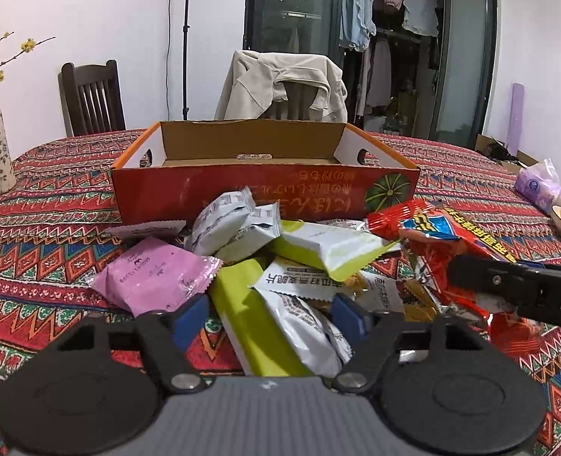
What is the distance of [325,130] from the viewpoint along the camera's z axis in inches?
18.79

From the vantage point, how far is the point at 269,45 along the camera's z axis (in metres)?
1.784

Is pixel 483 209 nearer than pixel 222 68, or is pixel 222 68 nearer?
pixel 483 209

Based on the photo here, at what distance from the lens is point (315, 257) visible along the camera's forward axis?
17.8 centimetres

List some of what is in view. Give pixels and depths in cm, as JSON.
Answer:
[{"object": "counter", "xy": [44, 211], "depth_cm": 29.2}, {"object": "yellow-green packet", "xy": [249, 324], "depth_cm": 16.5}, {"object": "empty orange cardboard box", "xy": [265, 187], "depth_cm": 27.0}, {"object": "pink packet", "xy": [154, 275], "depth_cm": 19.0}, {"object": "white packet", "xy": [303, 328], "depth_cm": 14.6}]

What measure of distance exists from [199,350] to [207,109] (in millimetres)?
1875

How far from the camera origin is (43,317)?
6.28 inches

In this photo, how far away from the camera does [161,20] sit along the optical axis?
126.4 cm

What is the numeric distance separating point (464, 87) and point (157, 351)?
2985 mm

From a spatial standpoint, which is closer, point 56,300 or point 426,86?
point 56,300

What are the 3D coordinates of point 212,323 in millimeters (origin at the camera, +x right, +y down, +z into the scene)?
(-47, 67, 187)

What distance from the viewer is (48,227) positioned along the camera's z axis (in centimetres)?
26.1

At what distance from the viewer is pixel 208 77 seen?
5.447 feet

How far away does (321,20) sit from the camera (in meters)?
1.710

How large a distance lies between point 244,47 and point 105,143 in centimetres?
156.3

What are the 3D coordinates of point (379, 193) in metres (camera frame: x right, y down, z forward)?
(0.108, -0.038, 0.298)

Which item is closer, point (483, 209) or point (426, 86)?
point (483, 209)

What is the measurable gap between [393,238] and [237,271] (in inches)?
4.36
